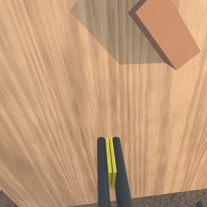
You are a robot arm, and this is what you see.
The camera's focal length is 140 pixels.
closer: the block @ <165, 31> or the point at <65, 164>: block @ <165, 31>
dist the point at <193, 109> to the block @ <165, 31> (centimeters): 14
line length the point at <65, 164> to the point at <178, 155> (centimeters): 21
